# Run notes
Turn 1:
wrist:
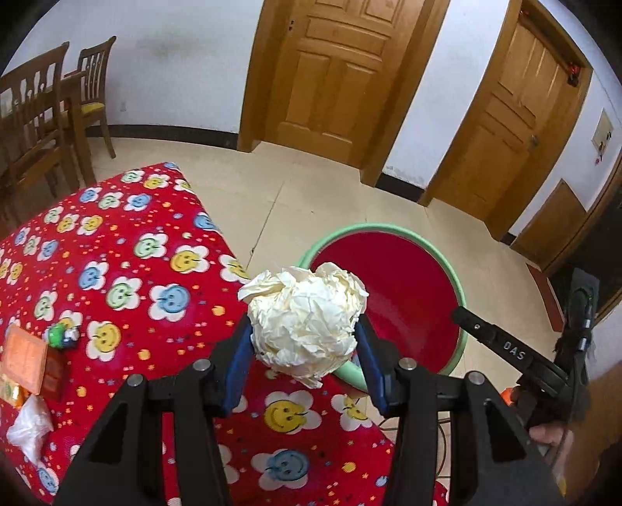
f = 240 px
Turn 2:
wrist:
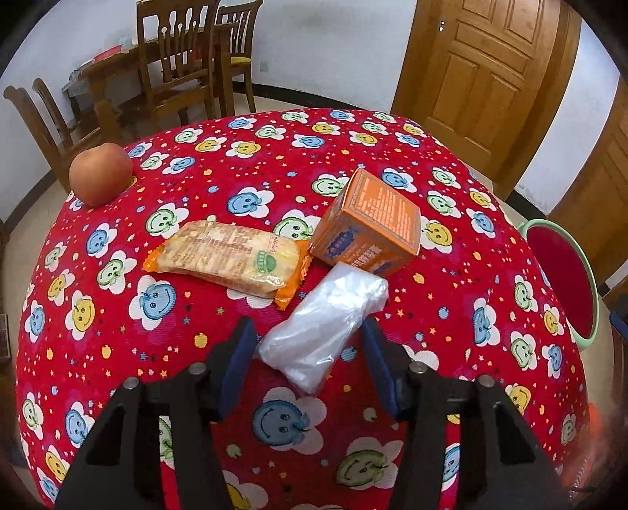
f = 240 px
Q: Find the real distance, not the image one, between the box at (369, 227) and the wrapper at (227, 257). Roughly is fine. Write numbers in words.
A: eight centimetres
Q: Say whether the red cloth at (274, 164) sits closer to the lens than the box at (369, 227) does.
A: no
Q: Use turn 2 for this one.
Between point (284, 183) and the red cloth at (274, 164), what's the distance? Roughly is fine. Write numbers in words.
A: three centimetres
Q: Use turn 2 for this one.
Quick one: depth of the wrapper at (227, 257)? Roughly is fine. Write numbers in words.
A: thirteen centimetres
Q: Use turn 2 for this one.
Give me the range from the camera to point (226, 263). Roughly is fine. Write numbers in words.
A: thirteen centimetres
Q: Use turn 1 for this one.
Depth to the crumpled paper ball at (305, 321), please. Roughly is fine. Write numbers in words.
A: nine centimetres
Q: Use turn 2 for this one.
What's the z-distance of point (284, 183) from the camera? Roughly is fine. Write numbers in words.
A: twenty centimetres
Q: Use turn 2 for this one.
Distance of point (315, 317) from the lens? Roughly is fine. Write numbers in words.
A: eleven centimetres
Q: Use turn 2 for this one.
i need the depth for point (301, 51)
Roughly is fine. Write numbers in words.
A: one hundred twenty-nine centimetres
